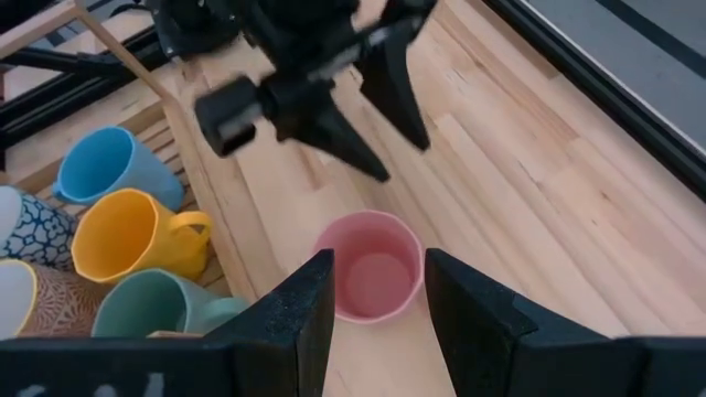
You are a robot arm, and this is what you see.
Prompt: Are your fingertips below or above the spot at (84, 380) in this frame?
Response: The fingertips appear above the spot at (84, 380) in the frame.

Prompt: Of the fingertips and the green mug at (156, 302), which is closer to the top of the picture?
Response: The fingertips are closer to the top edge than the green mug at (156, 302).

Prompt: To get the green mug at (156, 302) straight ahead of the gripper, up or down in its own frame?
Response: It's down in the gripper's frame.

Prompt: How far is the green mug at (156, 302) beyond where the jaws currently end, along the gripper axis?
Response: 17.3 cm more.

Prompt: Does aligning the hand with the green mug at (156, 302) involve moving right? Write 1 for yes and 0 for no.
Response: 0

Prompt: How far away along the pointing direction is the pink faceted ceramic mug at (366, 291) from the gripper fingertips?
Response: The pink faceted ceramic mug at (366, 291): 20.2 cm.

